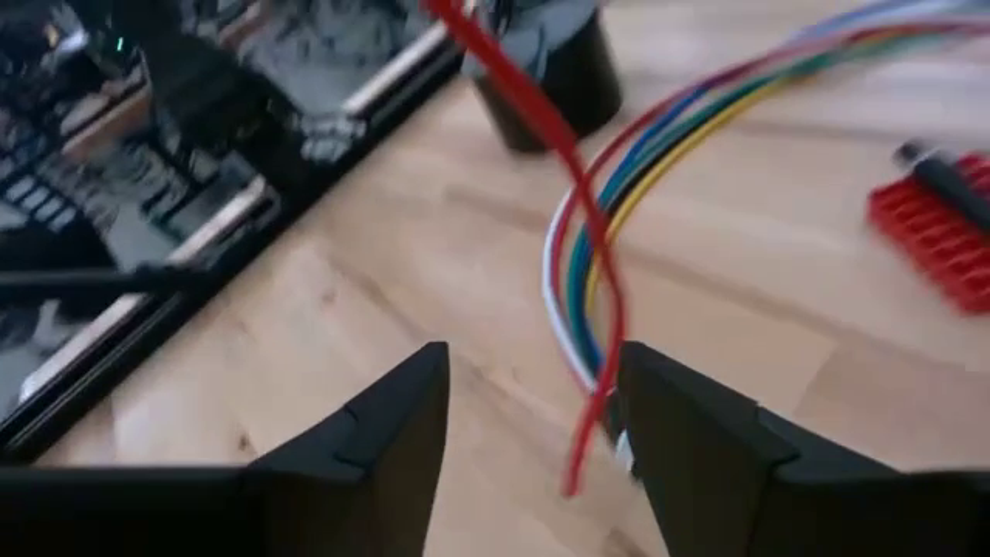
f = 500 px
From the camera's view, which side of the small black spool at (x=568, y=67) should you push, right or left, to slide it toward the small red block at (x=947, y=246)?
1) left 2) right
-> 1) left
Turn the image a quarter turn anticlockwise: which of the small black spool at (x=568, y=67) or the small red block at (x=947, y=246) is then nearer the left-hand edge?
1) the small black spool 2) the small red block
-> 1) the small black spool
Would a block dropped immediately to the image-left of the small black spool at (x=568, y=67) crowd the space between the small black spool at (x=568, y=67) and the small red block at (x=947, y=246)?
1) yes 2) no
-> 2) no
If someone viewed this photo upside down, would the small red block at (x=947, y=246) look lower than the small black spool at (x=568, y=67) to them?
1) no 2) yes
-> 1) no
